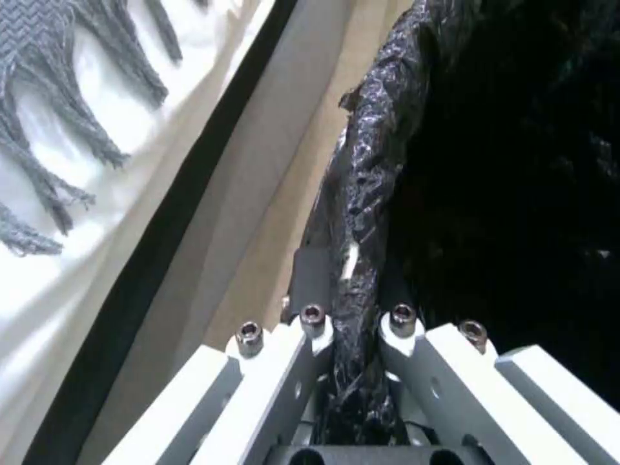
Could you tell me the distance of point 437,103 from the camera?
5.77 inches

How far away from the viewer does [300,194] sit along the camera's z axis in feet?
2.362

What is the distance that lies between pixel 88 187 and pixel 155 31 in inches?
6.12

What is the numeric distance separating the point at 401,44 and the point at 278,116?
24.99 inches

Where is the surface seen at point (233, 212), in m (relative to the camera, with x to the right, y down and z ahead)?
(-0.154, -0.034, 0.625)

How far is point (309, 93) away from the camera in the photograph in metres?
0.832

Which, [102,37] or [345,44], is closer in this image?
[102,37]

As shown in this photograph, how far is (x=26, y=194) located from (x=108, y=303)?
0.409 ft

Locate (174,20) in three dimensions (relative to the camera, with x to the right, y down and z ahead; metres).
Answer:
(-0.164, -0.194, 0.378)

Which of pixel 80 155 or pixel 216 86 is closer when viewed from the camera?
pixel 80 155

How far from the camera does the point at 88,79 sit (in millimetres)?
301

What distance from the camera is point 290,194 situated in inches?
28.86

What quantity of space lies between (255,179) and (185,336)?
0.273 m

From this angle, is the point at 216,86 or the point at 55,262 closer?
the point at 55,262

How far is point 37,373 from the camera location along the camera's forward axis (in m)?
0.264

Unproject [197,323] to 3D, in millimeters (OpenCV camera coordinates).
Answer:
(-206, 120, 573)

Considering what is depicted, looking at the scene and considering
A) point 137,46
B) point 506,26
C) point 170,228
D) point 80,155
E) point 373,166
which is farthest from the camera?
point 170,228

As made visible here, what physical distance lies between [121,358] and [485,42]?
1.389ft

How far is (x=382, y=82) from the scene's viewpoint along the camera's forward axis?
11.2cm

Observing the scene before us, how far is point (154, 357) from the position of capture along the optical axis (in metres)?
0.492

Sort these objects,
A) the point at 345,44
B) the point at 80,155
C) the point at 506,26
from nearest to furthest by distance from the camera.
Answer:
the point at 506,26, the point at 80,155, the point at 345,44

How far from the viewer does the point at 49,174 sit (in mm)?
267
